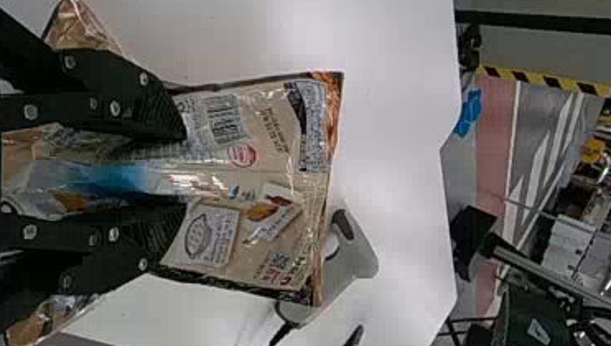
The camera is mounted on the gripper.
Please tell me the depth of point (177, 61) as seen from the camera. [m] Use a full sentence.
Point (177, 61) has a depth from the camera of 0.26 m.

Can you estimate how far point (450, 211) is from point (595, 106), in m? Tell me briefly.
Straight-line distance, point (595, 106) to point (450, 211): 7.32 m.

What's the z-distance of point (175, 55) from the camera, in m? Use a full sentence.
Point (175, 55) has a depth from the camera of 0.26 m.

